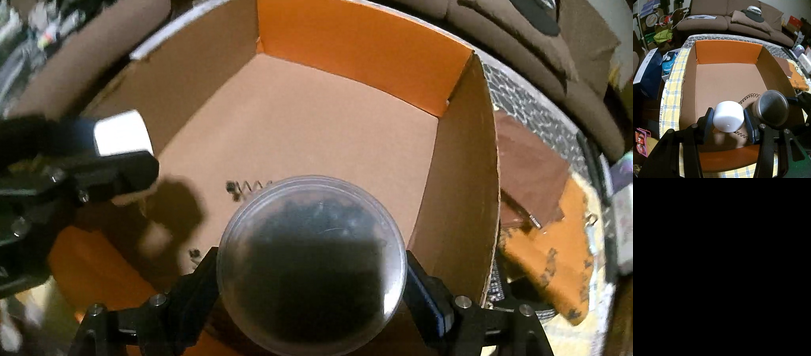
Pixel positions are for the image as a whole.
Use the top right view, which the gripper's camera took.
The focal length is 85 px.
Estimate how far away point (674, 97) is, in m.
0.20
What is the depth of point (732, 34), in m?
0.87
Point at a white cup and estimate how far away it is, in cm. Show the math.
Location: (728, 117)
Edges: (713, 116), (744, 116)
Size in pixels = 744 - 713 = 31 px
Physical size ≈ 4.0 cm
Distance from the camera = focal length * physical size / size in pixels = 85 * 4.0 / 31 = 11.0 cm
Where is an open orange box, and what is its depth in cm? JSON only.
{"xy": [729, 50], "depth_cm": 25.7}
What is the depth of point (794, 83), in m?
0.25
